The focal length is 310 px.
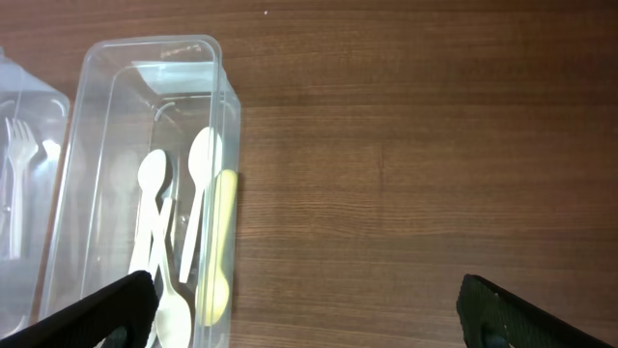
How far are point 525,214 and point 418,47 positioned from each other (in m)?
0.218

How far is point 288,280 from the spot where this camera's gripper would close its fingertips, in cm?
24.4

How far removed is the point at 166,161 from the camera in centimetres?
35.8

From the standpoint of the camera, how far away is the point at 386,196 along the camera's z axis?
0.335 metres

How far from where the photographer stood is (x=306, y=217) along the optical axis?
1.108 feet

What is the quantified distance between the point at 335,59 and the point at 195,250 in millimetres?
272

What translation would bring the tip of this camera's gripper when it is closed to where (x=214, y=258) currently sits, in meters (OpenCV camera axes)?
(-0.092, 0.051, 0.221)

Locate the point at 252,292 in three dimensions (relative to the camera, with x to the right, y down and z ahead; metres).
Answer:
(-0.056, 0.124, 0.326)

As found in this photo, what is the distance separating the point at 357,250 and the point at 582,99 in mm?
298

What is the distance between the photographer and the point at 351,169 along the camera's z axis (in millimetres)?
345

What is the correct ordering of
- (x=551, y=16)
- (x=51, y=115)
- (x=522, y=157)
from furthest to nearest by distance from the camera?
1. (x=51, y=115)
2. (x=551, y=16)
3. (x=522, y=157)

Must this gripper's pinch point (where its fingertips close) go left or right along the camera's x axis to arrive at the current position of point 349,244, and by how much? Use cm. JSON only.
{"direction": "right", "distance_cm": 4.5}

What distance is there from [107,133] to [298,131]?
0.199 meters

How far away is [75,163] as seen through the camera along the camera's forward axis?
0.920 ft

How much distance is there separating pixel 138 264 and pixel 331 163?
237mm

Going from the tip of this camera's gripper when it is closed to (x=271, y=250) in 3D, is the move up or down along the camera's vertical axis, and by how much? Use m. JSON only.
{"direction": "down", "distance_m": 0.048}

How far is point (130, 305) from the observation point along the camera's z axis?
0.270ft

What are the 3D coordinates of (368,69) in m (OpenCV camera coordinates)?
(0.073, -0.123, 0.369)

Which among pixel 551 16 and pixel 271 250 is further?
pixel 551 16

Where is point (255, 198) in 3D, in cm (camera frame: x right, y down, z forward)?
(-5.6, 2.8, 34.7)

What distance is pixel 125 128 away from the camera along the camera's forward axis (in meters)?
0.350

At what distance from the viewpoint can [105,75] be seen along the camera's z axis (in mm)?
310

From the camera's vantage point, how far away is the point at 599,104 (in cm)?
33.7

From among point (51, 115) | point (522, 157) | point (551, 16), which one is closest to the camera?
point (522, 157)

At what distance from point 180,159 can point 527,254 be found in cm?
38.5

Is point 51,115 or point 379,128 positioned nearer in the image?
point 379,128
